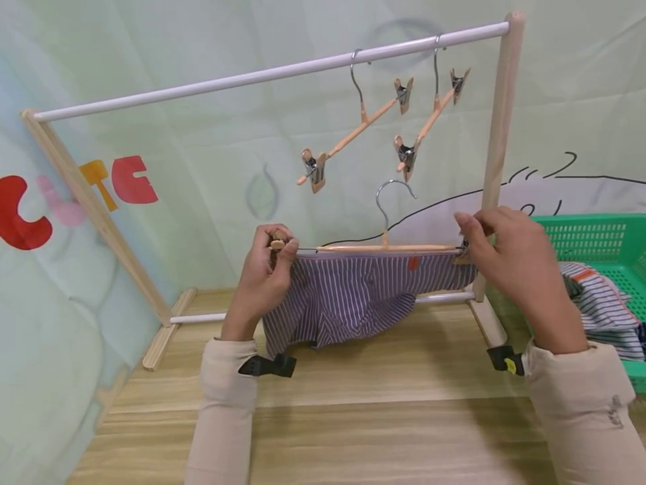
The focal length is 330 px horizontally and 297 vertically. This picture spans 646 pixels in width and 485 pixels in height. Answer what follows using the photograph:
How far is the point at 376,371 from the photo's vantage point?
19.99 inches

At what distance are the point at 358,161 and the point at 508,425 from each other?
0.467 m

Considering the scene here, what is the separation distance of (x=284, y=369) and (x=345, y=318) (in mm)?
120

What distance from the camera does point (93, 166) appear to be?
0.528m

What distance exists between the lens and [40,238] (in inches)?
16.71

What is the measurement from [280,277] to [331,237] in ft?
0.954

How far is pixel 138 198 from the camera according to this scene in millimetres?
598

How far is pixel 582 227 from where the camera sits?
61.9 centimetres

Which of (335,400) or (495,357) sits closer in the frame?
(495,357)

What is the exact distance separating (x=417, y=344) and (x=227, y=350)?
1.058ft

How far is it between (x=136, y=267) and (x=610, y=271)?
2.765ft

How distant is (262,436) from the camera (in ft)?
1.457

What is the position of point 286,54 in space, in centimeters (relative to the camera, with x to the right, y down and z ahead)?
(-5.2, -29.7, 46.8)

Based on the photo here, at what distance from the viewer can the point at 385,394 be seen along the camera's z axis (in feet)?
1.553

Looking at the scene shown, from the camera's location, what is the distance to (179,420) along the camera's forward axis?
0.466 metres

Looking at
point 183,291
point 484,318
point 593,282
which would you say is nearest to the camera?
point 593,282

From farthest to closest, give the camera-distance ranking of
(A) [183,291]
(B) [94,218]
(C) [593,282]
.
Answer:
(A) [183,291] > (B) [94,218] > (C) [593,282]

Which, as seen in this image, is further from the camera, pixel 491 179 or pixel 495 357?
pixel 491 179

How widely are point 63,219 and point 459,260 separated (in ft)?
1.817

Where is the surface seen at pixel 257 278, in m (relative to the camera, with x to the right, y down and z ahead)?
(-0.076, 0.046, 0.373)

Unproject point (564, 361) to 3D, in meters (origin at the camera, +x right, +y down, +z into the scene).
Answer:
(0.214, 0.117, 0.301)

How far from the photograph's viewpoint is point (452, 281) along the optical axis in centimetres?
46.7
